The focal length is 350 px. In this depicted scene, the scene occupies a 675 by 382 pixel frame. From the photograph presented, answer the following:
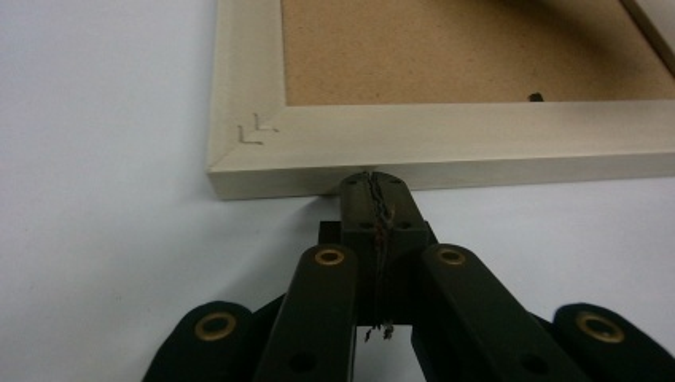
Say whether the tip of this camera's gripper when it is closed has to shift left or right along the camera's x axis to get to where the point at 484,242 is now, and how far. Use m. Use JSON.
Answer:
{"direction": "right", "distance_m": 0.048}

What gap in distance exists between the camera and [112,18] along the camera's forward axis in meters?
0.176

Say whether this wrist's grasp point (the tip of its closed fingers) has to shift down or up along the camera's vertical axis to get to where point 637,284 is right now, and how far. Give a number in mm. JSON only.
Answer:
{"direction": "down", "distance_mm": 29}

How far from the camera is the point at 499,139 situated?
0.412ft

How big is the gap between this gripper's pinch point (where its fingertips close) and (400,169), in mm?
19

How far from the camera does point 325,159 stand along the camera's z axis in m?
0.110

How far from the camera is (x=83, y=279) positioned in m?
0.119

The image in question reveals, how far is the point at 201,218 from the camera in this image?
0.436 feet

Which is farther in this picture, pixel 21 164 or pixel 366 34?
pixel 366 34

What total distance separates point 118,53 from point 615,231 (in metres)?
0.241

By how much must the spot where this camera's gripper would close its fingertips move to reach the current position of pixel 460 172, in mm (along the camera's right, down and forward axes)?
(35, -14, 13)

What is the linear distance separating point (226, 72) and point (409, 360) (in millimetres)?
127

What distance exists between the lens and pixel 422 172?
122mm

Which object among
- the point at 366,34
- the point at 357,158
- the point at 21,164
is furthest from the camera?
the point at 366,34

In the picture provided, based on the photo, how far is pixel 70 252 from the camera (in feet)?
0.402

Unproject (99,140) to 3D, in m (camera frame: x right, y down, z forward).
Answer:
(-0.100, -0.021, 0.144)

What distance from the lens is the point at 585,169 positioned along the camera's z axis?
5.74 inches

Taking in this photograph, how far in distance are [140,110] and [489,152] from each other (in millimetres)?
146

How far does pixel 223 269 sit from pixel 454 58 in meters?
0.155

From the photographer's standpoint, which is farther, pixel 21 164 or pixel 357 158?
pixel 21 164

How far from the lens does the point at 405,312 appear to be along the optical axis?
0.080 m

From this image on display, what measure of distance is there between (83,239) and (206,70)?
0.091m

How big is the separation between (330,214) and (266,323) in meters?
0.064

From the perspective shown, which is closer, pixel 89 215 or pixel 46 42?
pixel 89 215

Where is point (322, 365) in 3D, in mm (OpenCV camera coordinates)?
(-2, 24, 47)

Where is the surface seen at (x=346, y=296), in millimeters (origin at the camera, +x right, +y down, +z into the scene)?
(2, 18, 60)

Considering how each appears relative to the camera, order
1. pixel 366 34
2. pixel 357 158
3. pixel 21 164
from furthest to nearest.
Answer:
pixel 366 34 → pixel 21 164 → pixel 357 158
